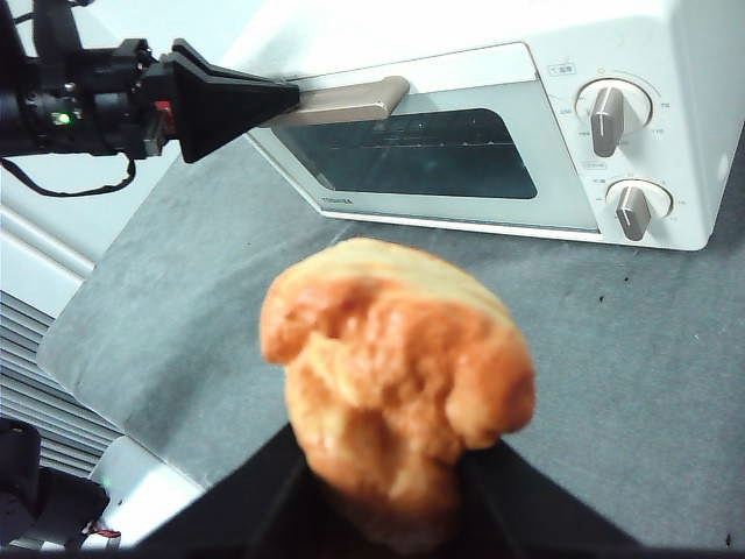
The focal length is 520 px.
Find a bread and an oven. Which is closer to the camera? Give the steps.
Bread: at (396, 372), depth: about 7.9 cm
Oven: at (466, 35), depth: about 27.3 cm
Depths: 7.9 < 27.3
Answer: bread
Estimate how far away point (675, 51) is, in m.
0.226
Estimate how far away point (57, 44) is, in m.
0.319
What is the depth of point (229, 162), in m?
0.805
